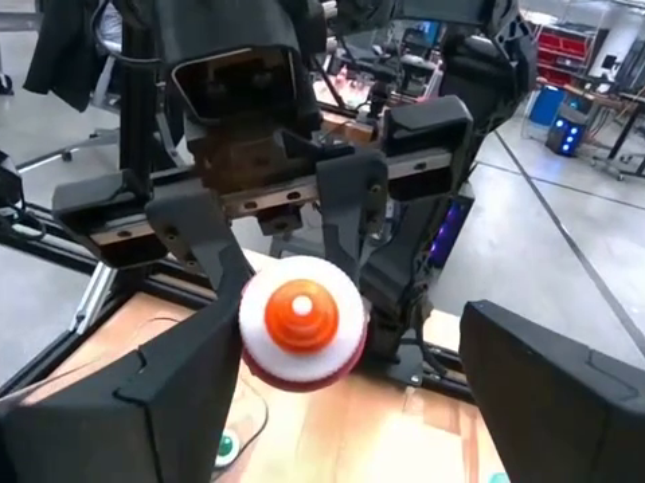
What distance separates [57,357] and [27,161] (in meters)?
2.676

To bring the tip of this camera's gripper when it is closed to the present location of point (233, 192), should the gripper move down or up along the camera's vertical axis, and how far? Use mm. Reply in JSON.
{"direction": "up", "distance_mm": 40}

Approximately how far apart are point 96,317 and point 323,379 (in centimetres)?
54.3

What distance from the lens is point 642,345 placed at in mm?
2467

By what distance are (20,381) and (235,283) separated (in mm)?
432

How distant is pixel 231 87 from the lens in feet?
0.574

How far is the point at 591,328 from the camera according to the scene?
8.216 ft

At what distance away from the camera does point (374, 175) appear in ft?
0.592

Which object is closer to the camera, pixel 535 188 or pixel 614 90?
pixel 535 188

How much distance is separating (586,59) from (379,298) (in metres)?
6.149

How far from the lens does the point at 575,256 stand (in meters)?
3.298

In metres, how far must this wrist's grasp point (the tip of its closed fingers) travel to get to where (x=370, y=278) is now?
0.429

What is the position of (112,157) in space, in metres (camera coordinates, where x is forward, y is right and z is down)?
(2.937, -1.438, -0.575)

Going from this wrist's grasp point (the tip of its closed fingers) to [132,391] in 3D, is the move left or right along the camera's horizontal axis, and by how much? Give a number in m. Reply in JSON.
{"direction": "left", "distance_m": 0.035}

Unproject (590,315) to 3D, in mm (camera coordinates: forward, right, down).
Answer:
(2614, 1592, 442)

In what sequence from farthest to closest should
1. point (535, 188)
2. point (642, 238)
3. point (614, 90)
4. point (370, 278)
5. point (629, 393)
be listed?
point (614, 90) > point (535, 188) > point (642, 238) > point (370, 278) > point (629, 393)

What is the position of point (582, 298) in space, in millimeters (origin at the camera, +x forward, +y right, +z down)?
(2781, 1643, 360)

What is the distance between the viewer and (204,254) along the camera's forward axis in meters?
0.175

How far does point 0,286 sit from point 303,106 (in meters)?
1.983

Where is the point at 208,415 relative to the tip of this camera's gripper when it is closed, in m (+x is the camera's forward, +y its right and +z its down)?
(-0.029, -0.029, 0.015)

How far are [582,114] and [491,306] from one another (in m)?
6.613

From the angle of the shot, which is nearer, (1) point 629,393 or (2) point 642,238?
(1) point 629,393

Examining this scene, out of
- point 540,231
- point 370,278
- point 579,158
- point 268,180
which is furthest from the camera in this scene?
point 579,158

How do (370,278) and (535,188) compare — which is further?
(535,188)

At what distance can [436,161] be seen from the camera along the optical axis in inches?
8.01

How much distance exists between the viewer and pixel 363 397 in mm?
554

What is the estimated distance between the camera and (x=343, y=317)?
0.093m
